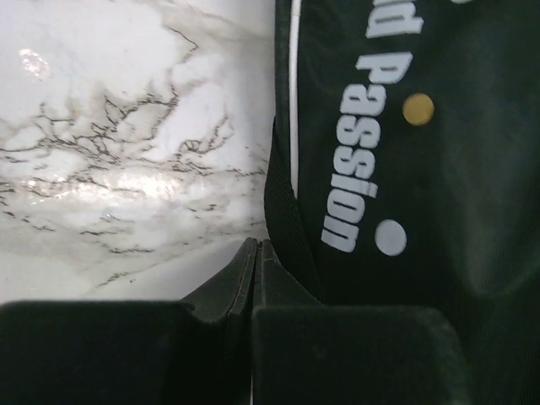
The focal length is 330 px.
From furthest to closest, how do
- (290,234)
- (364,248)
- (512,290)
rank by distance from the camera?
(290,234) → (364,248) → (512,290)

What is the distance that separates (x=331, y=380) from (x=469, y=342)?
0.097 m

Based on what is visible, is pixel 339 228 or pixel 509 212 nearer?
pixel 509 212

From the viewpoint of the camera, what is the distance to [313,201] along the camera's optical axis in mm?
137

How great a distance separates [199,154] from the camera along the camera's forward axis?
151 millimetres

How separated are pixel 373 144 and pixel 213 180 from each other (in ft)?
0.235

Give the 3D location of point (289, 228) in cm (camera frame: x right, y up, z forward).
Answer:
(0.8, -0.9, 14.4)

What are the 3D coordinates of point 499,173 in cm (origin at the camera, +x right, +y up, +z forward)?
(7.0, 1.0, 10.1)

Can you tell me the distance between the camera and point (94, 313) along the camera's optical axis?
0.110 feet

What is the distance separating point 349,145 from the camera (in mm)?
126

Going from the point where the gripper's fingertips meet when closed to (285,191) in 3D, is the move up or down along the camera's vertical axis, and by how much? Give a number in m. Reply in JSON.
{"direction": "up", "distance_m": 0.025}

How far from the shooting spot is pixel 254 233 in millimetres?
155

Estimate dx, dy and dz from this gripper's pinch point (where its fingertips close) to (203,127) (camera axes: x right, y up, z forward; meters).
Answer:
(-0.025, 0.055, 0.003)

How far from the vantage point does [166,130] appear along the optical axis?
14.7 centimetres

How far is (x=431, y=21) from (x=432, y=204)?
6.1 cm

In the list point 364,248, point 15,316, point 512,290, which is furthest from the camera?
point 364,248

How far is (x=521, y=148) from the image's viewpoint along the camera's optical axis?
99 mm

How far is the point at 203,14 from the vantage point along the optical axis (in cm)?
15.5

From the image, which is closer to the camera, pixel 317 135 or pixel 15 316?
pixel 15 316

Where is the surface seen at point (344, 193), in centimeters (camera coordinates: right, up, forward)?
(2.8, 0.5, 12.7)

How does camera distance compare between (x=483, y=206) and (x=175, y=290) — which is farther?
(x=175, y=290)

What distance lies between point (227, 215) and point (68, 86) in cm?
8.6

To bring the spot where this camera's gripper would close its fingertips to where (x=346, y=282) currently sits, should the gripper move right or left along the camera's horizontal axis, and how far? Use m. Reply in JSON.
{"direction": "right", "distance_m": 0.035}

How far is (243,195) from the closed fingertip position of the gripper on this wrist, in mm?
26

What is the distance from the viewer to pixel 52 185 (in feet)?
0.440

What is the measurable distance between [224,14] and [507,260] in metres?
0.156
